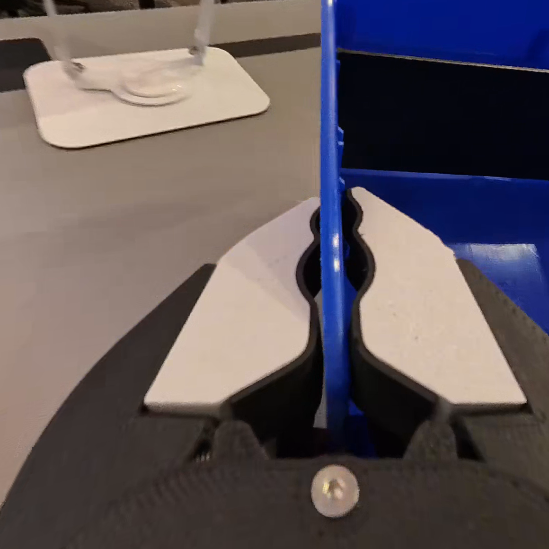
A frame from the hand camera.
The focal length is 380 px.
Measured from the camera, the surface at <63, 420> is 2.8 in away.
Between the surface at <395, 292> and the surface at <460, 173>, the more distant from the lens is the surface at <460, 173>.
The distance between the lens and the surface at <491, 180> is 8.1 in.
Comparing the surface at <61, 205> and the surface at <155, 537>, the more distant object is the surface at <61, 205>.
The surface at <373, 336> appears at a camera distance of 2.9 in.
